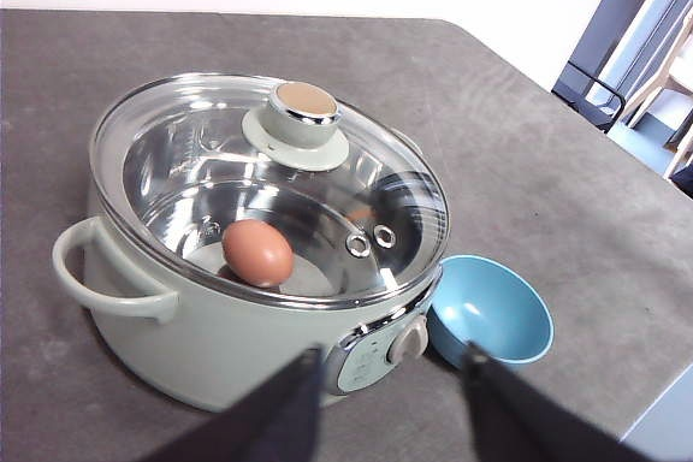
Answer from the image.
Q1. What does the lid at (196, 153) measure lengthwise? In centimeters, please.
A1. 24.0 centimeters end to end.

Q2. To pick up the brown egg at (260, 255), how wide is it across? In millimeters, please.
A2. Around 57 millimeters across.

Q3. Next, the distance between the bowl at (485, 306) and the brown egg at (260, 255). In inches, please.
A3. About 8.9 inches.

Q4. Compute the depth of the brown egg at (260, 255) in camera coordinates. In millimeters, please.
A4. Its depth is about 396 millimeters.

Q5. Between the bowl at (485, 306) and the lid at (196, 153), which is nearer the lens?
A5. Going with the lid.

